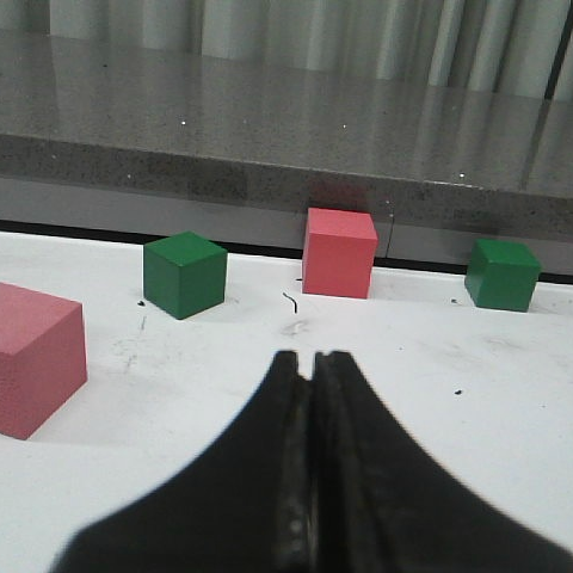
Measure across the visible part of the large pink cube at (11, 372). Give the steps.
Physical span: about 9.2 cm
Edge pixels: (11, 284), (11, 436)
Span in pixels = 436 - 284 = 152 px
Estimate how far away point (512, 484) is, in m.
0.352
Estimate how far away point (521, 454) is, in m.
0.377
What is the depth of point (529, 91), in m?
1.154
